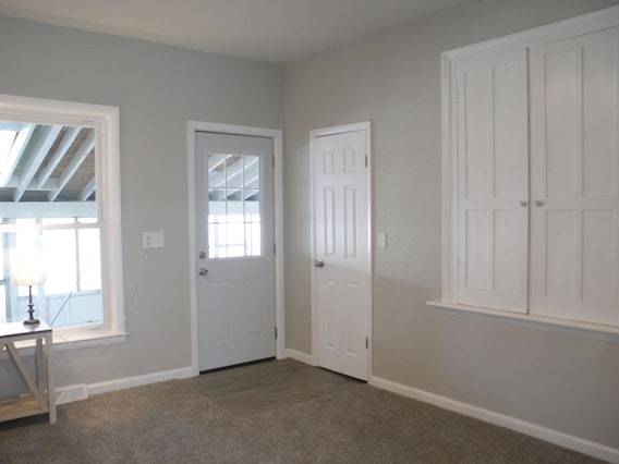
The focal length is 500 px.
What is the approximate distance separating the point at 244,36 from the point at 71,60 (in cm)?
126

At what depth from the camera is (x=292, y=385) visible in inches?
154

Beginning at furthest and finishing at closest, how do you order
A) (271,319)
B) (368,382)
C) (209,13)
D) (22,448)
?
1. (271,319)
2. (368,382)
3. (209,13)
4. (22,448)

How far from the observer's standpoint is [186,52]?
13.3ft

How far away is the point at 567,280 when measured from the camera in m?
2.84

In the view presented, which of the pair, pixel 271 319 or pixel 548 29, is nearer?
pixel 548 29

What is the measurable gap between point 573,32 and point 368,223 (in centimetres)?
180

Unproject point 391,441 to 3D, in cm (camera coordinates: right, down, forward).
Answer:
(48, 121, 290)

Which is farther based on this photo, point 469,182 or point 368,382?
point 368,382

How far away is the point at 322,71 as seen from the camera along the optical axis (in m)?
4.25

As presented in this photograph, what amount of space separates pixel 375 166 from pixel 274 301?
1.62 metres

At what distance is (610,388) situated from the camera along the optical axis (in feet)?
8.73

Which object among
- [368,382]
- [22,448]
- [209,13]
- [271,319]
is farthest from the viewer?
[271,319]

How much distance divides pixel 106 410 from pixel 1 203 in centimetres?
160

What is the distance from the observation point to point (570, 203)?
111 inches

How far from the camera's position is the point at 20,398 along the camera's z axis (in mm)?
3263

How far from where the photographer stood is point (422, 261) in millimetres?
3524

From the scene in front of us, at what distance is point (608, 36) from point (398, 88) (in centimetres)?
136

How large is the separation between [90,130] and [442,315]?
290 centimetres

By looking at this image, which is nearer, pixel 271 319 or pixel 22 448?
pixel 22 448

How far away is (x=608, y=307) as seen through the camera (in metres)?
2.69

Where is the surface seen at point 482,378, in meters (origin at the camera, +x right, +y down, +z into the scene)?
(1.09, 0.93, 3.19)

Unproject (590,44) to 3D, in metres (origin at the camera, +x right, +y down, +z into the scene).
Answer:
(1.50, -1.01, 2.72)
